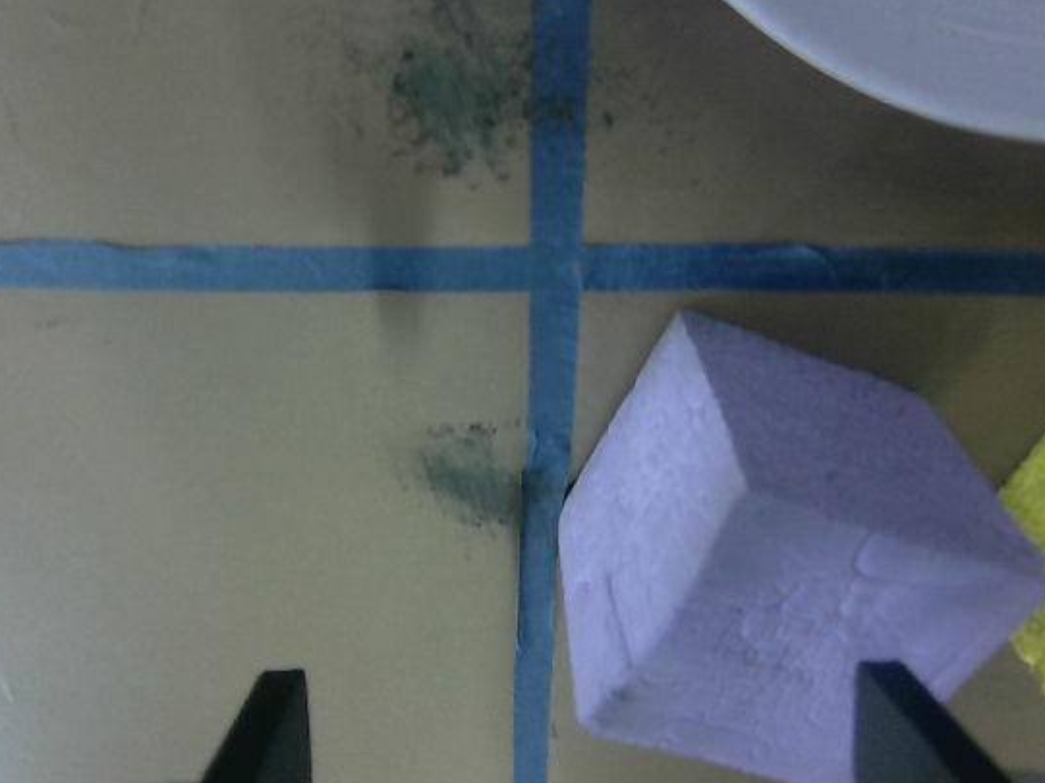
Does the purple block at column 790, row 615 exceed the width that fits between gripper fingers opened to 56 mm? Reply YES or NO. YES
Please say which way the purple block at column 790, row 615 must be moved horizontally for it to be centred in this photo. left
